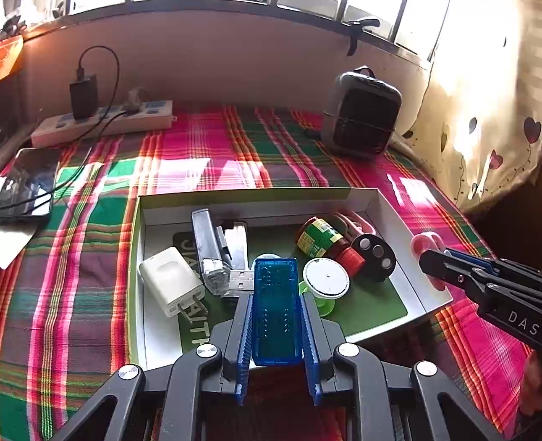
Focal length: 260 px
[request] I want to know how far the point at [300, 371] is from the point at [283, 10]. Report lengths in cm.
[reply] 55.0 cm
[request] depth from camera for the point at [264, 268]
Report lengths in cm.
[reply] 12.7 cm
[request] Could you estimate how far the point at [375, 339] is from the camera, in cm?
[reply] 15.3 cm
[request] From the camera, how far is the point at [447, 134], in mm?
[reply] 491 mm
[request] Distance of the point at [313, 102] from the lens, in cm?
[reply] 52.1 cm
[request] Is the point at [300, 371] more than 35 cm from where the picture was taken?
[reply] No
